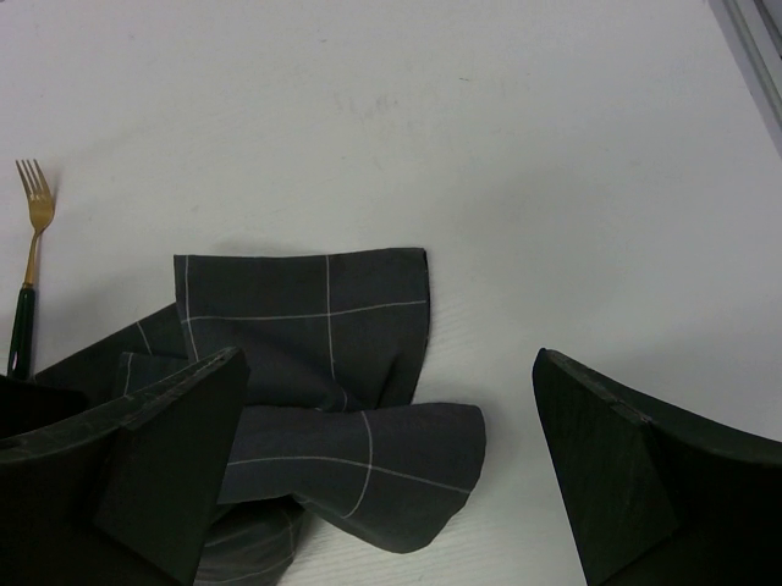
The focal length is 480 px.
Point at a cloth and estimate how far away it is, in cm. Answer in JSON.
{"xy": [332, 442], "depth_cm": 26.1}
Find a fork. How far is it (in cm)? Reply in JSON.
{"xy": [39, 195], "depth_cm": 41.0}
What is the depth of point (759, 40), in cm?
33.4
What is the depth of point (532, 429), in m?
0.31
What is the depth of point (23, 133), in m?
0.43
